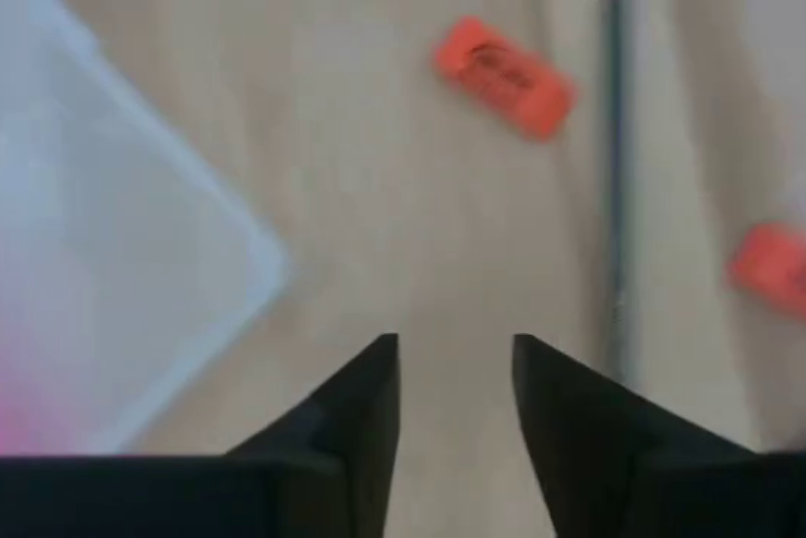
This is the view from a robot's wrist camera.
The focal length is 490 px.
so is the pencil at (618, 178) left of the tool tip or what
(yes/no) -> No.
How far forward along the approach axis does the pencil at (618, 178) sit relative to the gripper's fingertips? -> 7.3 cm.
For pointing straight at the pencil at (618, 178), is the needed shift up or down in the camera frame? -> Up.
